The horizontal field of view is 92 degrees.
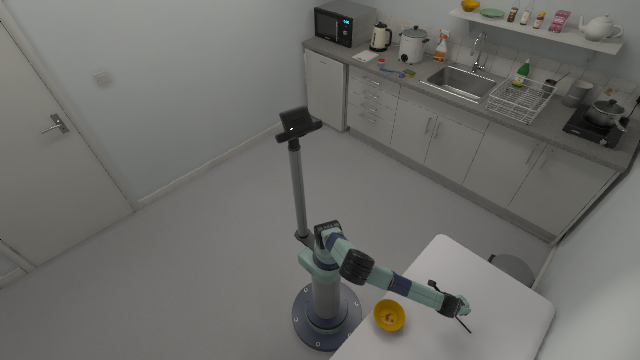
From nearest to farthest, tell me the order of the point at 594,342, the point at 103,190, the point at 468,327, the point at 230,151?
the point at 594,342 < the point at 468,327 < the point at 103,190 < the point at 230,151

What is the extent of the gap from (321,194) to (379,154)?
33.15 inches

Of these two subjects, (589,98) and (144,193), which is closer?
(589,98)

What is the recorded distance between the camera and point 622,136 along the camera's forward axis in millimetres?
2023

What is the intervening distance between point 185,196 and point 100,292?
1008 millimetres

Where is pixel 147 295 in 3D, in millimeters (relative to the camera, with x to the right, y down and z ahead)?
(-1269, 850, 2284)

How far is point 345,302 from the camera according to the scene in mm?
2073

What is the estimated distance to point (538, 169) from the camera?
2.22 m

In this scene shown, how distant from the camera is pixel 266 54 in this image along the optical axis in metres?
3.03

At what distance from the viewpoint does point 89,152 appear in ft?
7.63

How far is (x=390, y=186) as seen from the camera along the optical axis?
9.841 feet

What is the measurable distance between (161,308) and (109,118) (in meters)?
1.44

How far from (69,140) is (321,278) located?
2.05m

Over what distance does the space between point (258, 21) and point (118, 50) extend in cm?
118.6

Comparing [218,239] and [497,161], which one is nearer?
[497,161]

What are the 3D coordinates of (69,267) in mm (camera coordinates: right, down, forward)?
(-1986, 694, 2460)

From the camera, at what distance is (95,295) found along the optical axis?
90.25 inches

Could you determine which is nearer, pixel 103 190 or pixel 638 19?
pixel 638 19

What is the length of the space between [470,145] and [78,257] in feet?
10.85

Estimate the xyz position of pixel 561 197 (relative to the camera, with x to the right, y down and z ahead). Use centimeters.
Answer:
(171.9, 12.5, 220.9)

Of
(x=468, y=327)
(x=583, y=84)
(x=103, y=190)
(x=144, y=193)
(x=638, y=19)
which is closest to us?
(x=468, y=327)

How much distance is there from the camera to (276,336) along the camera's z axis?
206.5 cm

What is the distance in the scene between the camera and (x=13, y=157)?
2014 mm
